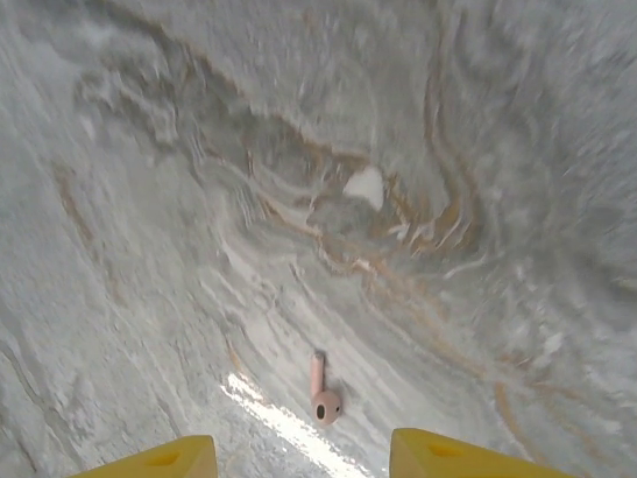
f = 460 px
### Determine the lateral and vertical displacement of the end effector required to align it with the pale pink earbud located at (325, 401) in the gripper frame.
1.1 centimetres to the right, then 6.9 centimetres down

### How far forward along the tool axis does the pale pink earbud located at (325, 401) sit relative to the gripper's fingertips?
roughly 9.4 centimetres

